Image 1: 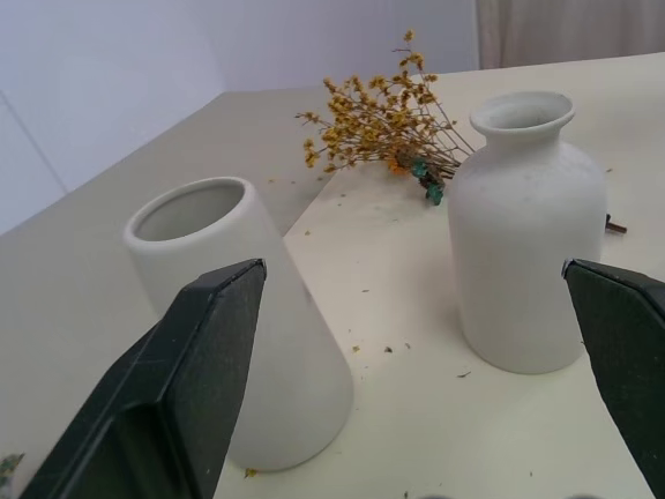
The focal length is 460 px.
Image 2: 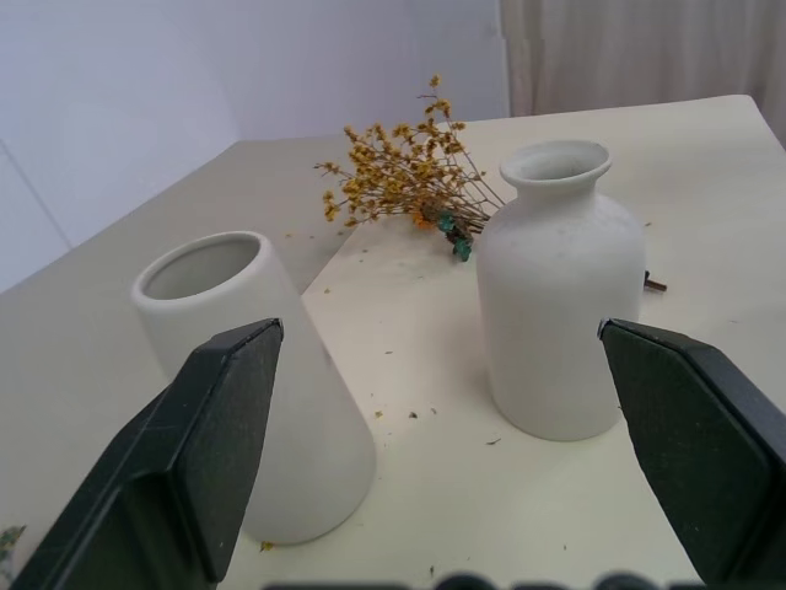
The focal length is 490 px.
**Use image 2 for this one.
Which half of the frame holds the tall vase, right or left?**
right

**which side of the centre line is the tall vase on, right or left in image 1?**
right

